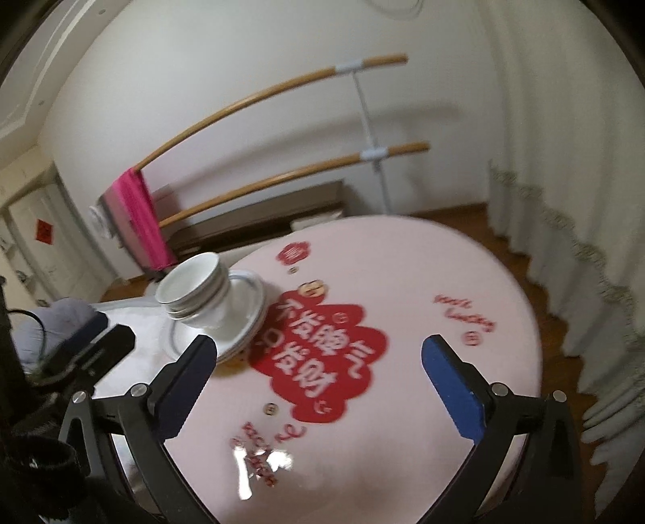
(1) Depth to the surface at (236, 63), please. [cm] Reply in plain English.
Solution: The distance between the camera and the surface at (236, 63) comes out to 107.8 centimetres.
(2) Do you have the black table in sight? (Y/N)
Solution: N
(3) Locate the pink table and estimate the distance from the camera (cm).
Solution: (444, 258), 36.0 centimetres
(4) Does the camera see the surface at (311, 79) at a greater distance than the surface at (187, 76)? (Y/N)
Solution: N
